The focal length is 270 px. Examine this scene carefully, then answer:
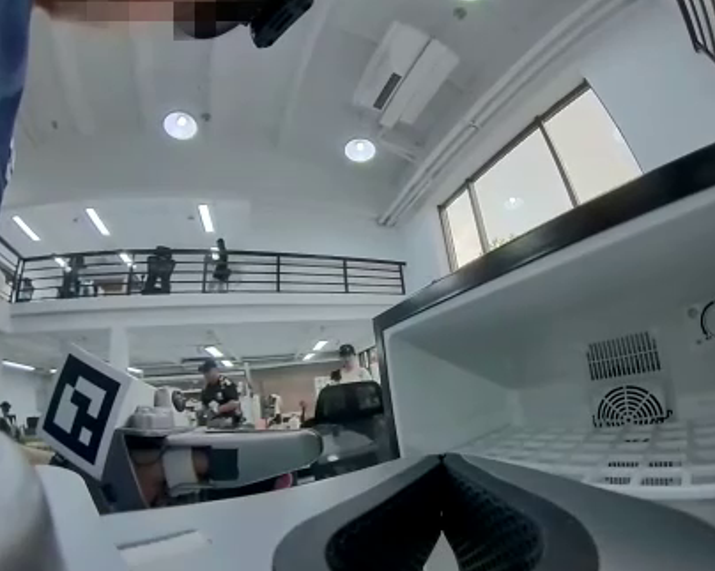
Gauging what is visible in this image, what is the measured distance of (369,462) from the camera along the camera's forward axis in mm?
1109

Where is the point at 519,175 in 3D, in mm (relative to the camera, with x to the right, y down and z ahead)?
(2150, -1646, 3256)

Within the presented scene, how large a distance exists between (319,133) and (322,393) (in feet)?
14.74

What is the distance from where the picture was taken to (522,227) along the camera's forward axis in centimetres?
318.1

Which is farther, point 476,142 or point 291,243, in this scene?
point 291,243

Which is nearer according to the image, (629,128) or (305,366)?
(629,128)

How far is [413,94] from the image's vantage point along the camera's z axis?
3.37 meters

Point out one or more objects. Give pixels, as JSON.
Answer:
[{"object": "bare wire shelf", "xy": [678, 451]}]

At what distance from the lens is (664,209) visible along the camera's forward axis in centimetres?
7.2

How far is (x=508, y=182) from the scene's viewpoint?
344.2 centimetres

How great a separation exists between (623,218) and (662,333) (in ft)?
0.71

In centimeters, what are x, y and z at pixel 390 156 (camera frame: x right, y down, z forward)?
(48.9, -232.5, 473.4)

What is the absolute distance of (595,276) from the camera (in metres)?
0.13

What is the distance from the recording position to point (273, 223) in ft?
16.19

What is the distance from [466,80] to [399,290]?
12.207 ft

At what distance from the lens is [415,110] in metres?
3.72

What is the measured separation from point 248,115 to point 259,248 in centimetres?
215.1

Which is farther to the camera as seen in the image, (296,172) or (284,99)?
(296,172)
